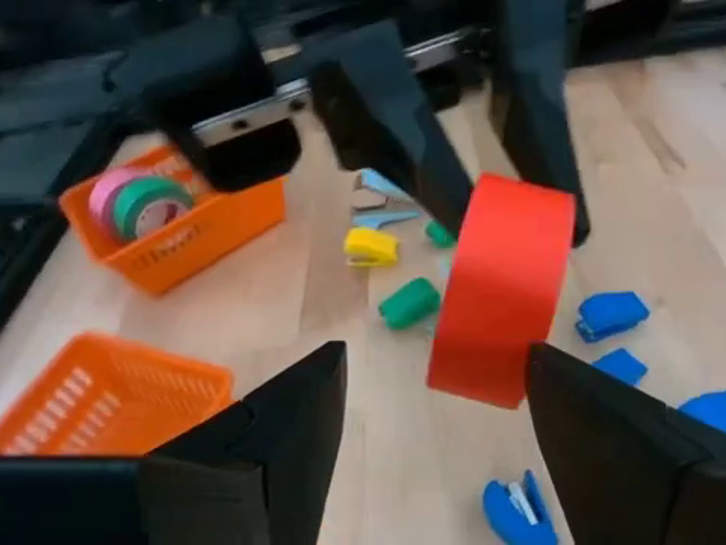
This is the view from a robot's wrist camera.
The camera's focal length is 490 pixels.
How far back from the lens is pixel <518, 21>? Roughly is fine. 14 centimetres.
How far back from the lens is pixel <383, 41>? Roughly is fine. 14 centimetres.
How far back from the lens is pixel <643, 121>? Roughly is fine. 42 centimetres.
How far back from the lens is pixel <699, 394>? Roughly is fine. 25 centimetres.
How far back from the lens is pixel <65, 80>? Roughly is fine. 308 centimetres.
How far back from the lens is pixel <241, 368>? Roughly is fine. 32 centimetres.
